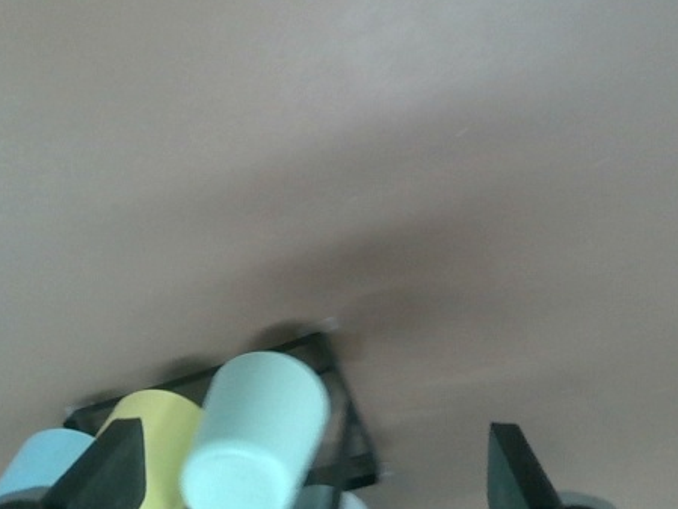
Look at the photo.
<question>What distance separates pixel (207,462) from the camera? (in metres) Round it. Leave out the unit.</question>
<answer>0.30</answer>
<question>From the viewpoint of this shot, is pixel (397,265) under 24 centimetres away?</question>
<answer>No.</answer>
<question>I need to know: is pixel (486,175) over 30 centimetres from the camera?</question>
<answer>Yes.</answer>
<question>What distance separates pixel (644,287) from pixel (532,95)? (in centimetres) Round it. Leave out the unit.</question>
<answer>16</answer>
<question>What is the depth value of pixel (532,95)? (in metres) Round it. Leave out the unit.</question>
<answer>0.39</answer>
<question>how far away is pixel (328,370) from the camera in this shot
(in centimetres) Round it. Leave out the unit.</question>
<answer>46</answer>
